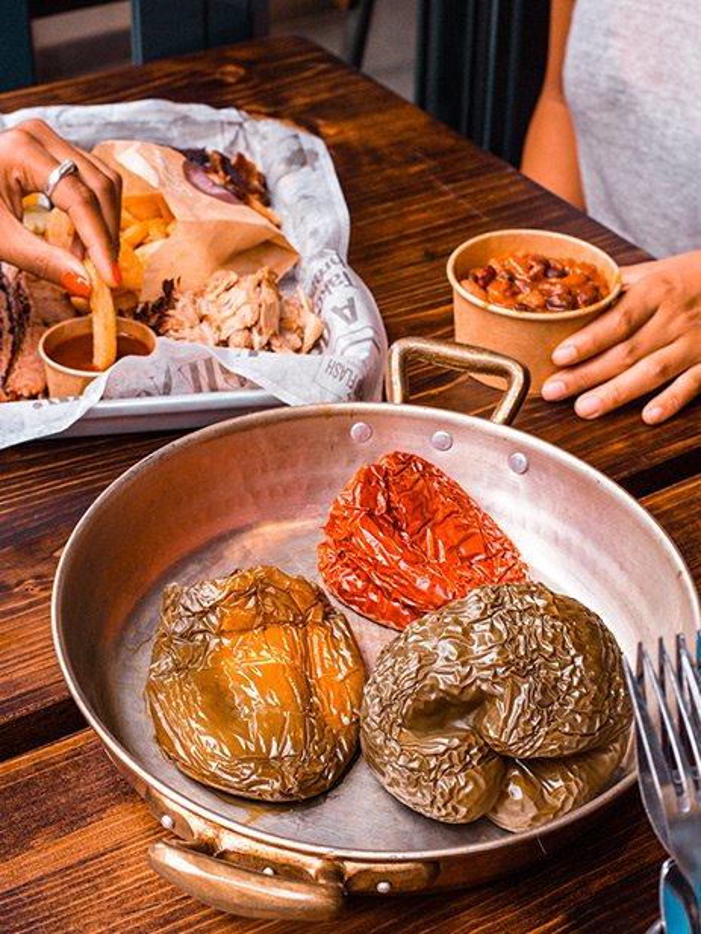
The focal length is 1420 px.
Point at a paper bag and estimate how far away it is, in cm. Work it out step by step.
Position in the image: (196, 220)
Endpoints: (100, 143), (280, 276)
Apparent size = sqrt((280 - 100)^2 + (276 - 143)^2) = 224 px
True size: about 15.1 cm
Depth = focal length * true size / apparent size = 1420 * 15.1 / 224 = 95.7 cm
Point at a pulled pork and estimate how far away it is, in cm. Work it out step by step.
Position in the image: (236, 314)
Endpoints: (141, 308), (320, 320)
Apparent size = sqrt((320 - 141)^2 + (320 - 308)^2) = 179 px
True size: about 11.2 cm
Depth = focal length * true size / apparent size = 1420 * 11.2 / 179 = 88.8 cm
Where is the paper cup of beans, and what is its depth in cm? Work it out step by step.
Position in the image: (529, 294)
Endpoints: (454, 309), (619, 274)
Apparent size = sqrt((619 - 454)^2 + (309 - 274)^2) = 169 px
True size: about 10.0 cm
Depth = focal length * true size / apparent size = 1420 * 10.0 / 169 = 84.0 cm
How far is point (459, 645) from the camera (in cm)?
60.0
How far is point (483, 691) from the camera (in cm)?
59.3
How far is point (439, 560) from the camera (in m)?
0.711
